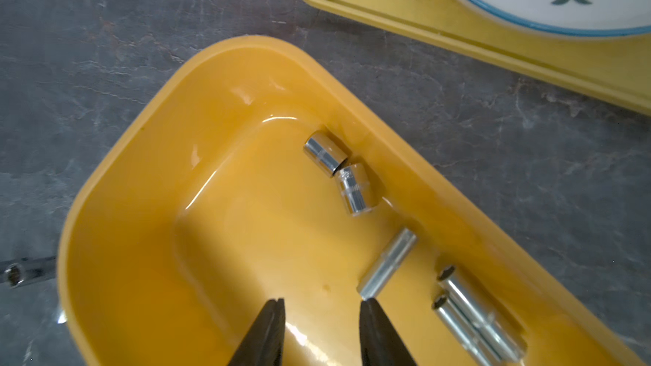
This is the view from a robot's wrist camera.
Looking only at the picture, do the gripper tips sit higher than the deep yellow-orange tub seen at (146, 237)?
No

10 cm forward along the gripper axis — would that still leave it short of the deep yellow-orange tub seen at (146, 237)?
No

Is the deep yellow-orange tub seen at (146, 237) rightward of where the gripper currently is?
No

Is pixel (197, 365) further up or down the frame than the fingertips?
Down

